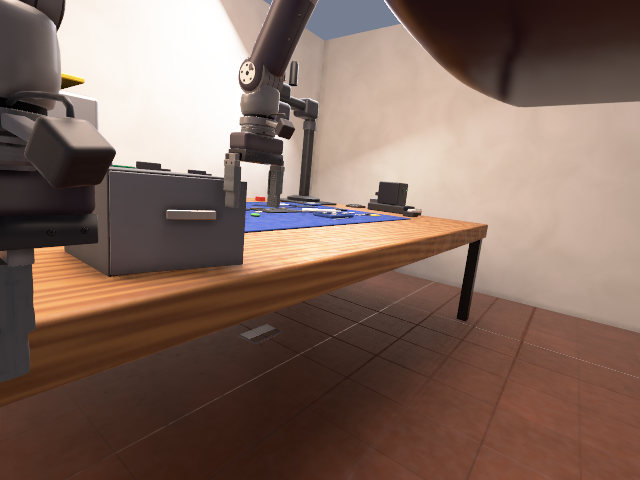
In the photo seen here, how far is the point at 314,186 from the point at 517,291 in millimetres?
2555

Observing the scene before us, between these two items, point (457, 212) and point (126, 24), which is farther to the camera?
point (457, 212)

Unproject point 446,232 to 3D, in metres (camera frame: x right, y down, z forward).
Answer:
(0.628, -0.037, 1.659)

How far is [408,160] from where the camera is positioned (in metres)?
3.546

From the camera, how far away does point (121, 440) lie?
111.7 cm

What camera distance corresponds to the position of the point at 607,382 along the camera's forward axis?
1781 mm

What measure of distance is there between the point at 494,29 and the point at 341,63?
4.194m

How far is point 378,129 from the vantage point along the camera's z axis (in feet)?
12.225

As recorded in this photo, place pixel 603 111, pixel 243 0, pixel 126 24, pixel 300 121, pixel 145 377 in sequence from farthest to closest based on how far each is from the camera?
pixel 300 121, pixel 243 0, pixel 603 111, pixel 126 24, pixel 145 377

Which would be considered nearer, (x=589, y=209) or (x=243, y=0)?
(x=589, y=209)

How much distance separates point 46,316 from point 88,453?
96.1cm

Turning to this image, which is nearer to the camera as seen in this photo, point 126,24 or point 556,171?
point 126,24

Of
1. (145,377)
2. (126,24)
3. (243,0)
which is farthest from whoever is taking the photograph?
(243,0)

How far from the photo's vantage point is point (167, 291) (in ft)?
1.717

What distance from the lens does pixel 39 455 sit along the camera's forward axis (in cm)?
103.2

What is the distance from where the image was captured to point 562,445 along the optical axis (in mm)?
1284

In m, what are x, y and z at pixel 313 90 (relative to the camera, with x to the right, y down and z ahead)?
(-0.079, -1.820, 4.066)

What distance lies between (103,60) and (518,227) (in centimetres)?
353.1

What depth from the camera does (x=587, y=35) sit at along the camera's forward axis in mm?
225

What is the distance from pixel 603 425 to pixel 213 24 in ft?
12.231

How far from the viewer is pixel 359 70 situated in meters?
3.810

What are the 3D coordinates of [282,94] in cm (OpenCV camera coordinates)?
(-26.5, -102.7, 235.7)

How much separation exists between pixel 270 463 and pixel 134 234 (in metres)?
0.910
